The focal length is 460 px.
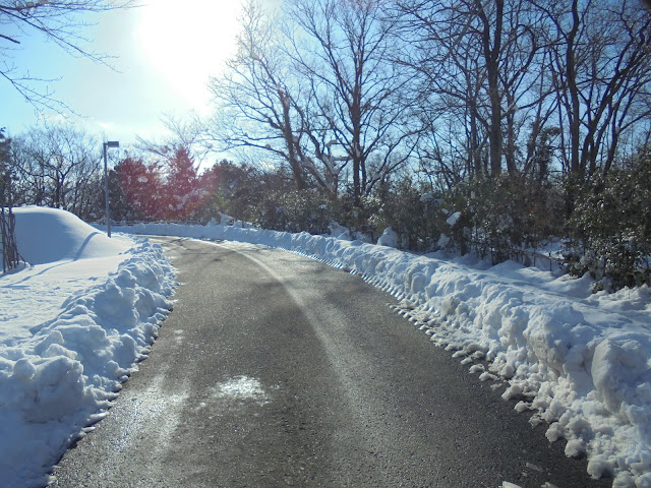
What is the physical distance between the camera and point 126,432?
3.54 metres

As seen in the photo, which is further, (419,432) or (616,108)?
(616,108)

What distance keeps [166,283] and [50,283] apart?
2187mm

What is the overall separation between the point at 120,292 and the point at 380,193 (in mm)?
12579

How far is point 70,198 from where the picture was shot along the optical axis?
4978 cm

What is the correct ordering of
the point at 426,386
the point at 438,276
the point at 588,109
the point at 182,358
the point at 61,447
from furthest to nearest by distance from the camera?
the point at 588,109, the point at 438,276, the point at 182,358, the point at 426,386, the point at 61,447

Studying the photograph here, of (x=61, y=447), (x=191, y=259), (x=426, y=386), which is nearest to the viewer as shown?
(x=61, y=447)

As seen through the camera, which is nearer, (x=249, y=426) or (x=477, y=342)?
(x=249, y=426)

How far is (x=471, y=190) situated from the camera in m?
11.9

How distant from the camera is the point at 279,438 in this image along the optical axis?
3.44 m

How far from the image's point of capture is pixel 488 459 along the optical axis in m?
3.11

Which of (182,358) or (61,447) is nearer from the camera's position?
(61,447)

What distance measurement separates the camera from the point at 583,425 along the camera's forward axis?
11.2 feet

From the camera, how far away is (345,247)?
1412cm

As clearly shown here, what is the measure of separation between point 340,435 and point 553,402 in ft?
5.87

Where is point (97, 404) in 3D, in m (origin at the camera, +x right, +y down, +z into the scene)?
(-1.97, 1.38, 3.98)

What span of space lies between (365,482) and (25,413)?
2603 mm

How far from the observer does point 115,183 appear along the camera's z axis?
158 feet

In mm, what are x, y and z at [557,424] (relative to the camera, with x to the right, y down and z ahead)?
(1759, 1366, 3484)

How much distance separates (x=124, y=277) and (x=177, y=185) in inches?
1621

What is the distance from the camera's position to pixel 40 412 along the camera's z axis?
357 centimetres

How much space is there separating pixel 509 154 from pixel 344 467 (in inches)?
749

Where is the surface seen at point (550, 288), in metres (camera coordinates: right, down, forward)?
(3.87, 0.76, 7.91)
